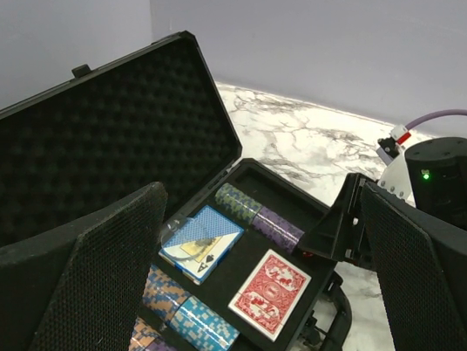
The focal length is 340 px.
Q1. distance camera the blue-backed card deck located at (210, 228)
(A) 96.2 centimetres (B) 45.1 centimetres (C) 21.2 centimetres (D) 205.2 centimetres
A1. B

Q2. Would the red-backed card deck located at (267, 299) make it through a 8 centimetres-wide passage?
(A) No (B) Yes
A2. B

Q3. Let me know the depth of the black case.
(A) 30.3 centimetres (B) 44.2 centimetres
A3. B

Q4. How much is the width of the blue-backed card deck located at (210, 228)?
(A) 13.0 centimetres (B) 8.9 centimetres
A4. B

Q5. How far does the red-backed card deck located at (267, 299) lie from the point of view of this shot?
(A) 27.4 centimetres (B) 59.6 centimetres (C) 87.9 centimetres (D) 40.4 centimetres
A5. D

